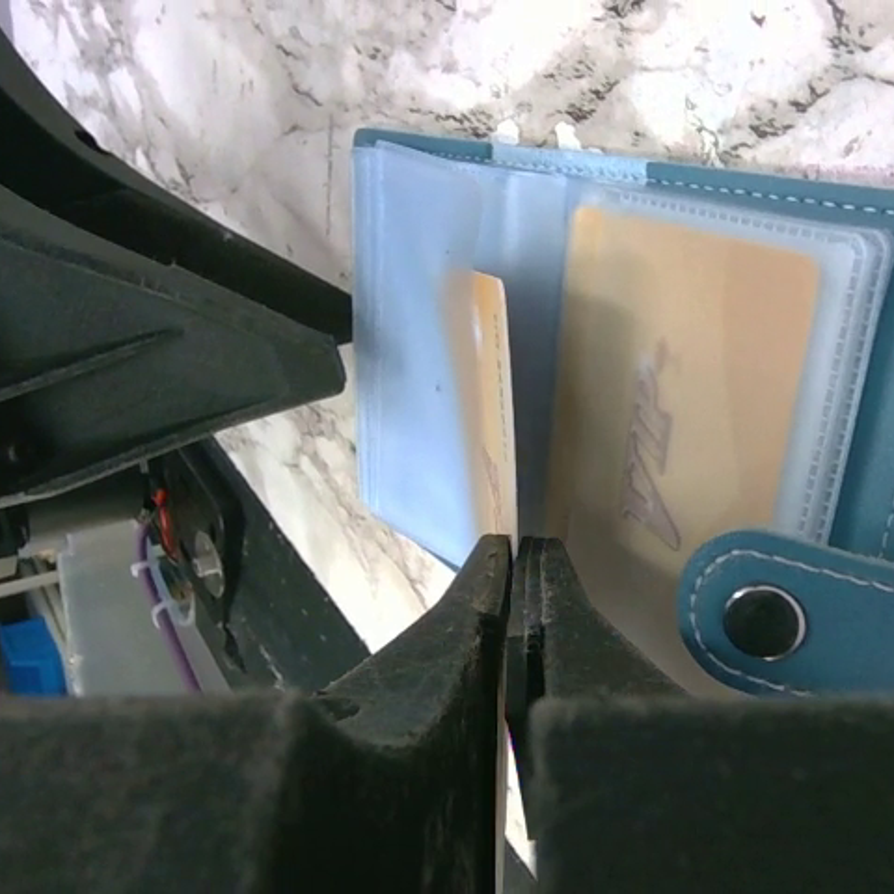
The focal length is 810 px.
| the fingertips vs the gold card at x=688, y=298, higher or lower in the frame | lower |
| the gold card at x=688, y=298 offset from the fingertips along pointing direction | 1.6 centimeters |
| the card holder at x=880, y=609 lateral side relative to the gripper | right |
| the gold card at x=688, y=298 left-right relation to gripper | right |
